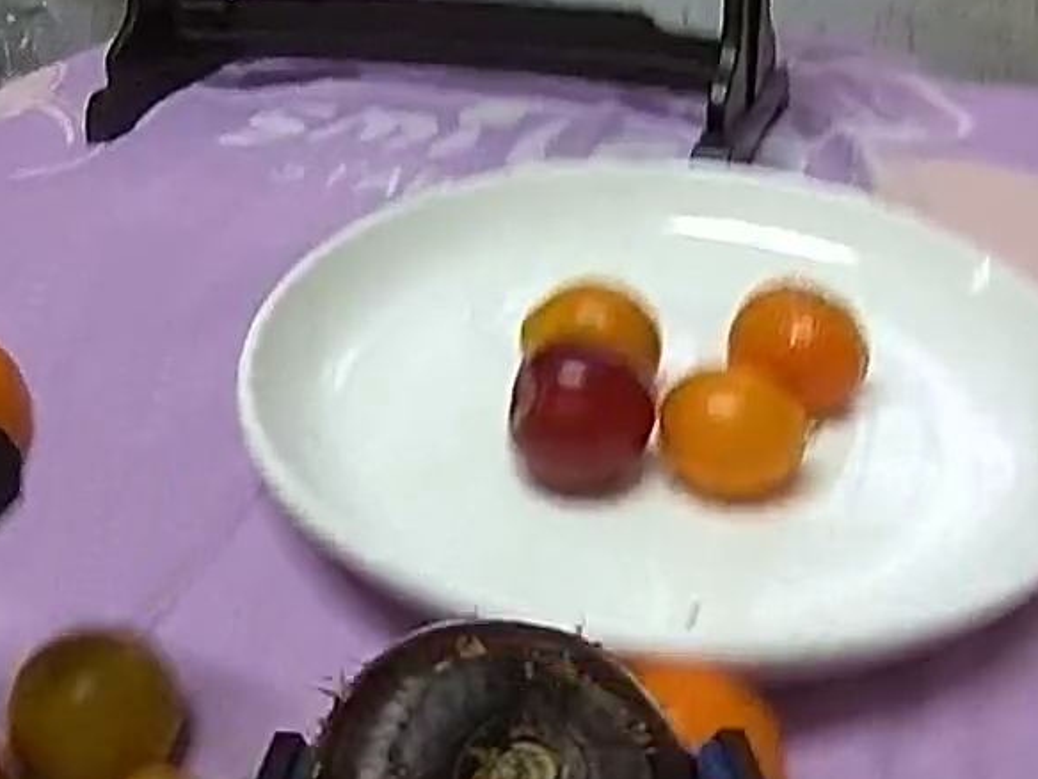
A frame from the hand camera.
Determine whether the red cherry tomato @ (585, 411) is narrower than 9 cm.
Yes.
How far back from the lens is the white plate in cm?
29.7
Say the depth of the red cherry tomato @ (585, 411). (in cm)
28.0
